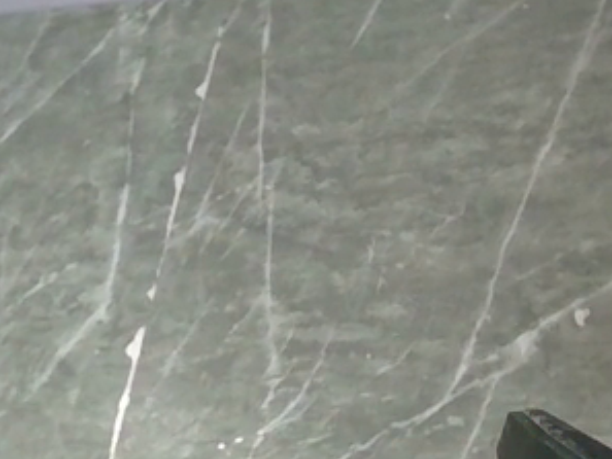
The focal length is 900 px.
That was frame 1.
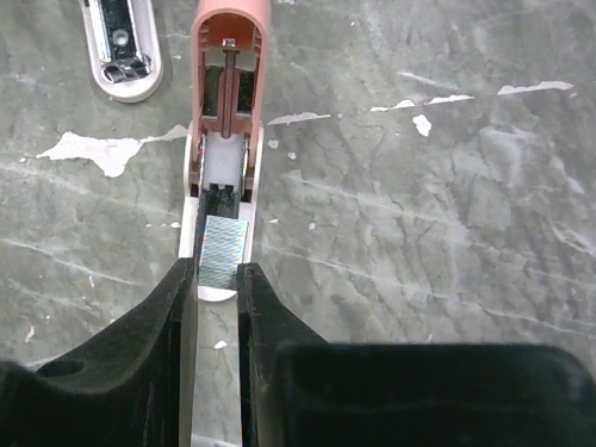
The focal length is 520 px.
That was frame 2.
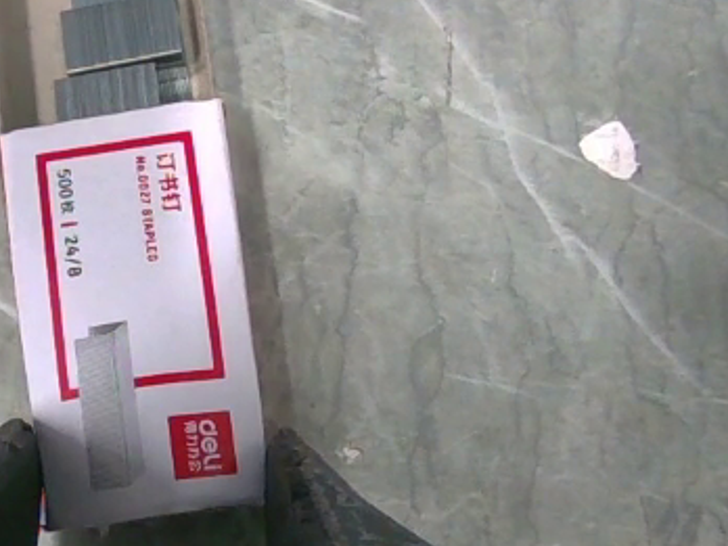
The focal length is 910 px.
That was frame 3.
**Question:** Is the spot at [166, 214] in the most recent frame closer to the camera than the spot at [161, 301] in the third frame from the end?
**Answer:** Yes

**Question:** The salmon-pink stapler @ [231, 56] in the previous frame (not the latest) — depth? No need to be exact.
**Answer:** About 0.15 m

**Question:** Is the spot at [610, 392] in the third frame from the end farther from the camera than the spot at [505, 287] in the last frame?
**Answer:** Yes

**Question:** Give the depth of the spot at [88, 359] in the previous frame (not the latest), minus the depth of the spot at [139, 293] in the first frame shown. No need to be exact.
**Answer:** -0.49 m

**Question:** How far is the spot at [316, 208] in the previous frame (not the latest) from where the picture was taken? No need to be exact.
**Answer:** About 0.21 m

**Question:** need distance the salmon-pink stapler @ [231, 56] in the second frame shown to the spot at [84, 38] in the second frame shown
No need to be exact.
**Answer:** About 0.09 m

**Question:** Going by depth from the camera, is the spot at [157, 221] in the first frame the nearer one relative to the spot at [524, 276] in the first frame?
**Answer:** No

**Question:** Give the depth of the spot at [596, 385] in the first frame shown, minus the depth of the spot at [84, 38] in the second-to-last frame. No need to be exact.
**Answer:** 0.26 m

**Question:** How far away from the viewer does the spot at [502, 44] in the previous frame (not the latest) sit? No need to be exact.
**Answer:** About 0.22 m

